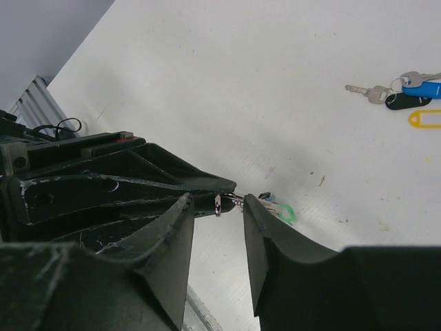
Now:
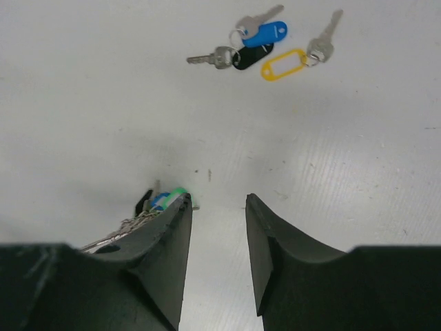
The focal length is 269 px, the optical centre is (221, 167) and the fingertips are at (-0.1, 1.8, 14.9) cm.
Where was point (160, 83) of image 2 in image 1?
[313, 96]
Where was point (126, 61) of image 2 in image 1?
[292, 71]
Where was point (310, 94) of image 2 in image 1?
out of view
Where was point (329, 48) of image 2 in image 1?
out of view
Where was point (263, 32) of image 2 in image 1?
[425, 87]
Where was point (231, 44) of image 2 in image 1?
[391, 87]
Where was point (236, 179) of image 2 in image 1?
[344, 194]
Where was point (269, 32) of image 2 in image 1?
[431, 88]
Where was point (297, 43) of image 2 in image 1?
out of view
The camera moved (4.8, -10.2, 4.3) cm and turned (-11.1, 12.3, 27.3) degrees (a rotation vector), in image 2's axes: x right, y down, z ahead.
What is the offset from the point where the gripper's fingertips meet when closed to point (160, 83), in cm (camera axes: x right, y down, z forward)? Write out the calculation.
Match in image 1: (313, 96)
Lens distortion: small
Corrected for the turn = (313, 96) rotated by (11.1, -12.3, -27.3) degrees = (202, 18)
Shift in y = 18 - 83 = -65 px
Pixels from centre = 18 - 167 = -149 px
Depth = (focal length * move down - pixels from centre * move ahead) / shift = (269 * (-10.2) - (-149) * 4.3) / (-65) = (-2743.8 - (-640.7)) / (-65) = -2103.1 / (-65) = 32.4 cm
Right of the camera = (x - centre x) * depth / focal length = (160 - 221) * 32.4 / 269 = -7.3 cm
Down from the camera = (y - centre y) * depth / focal length = (83 - 167) * 32.4 / 269 = -10.1 cm
Offset = (right, down, depth) - fingertips = (-7.3, -10.1, 32.4) - (-0.1, 1.8, 14.9) = (-7.2, -11.9, 17.5) cm
Between the fingers? no
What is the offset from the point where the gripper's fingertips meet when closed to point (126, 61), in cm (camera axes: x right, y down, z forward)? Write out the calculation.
Match in image 1: (292, 71)
Lens distortion: small
Corrected for the turn = (292, 71) rotated by (11.1, -12.3, -27.3) degrees = (170, 0)
Shift in y = 0 - 61 = -61 px
Pixels from centre = 0 - 167 = -167 px
Depth = (focal length * move down - pixels from centre * move ahead) / shift = (269 * (-10.2) - (-167) * 4.3) / (-61) = (-2743.8 - (-718.1)) / (-61) = -2025.7 / (-61) = 33.2 cm
Right of the camera = (x - centre x) * depth / focal length = (126 - 221) * 33.2 / 269 = -11.7 cm
Down from the camera = (y - centre y) * depth / focal length = (61 - 167) * 33.2 / 269 = -13.1 cm
Offset = (right, down, depth) - fingertips = (-11.7, -13.1, 33.2) - (-0.1, 1.8, 14.9) = (-11.6, -14.9, 18.3) cm
Between the fingers? no
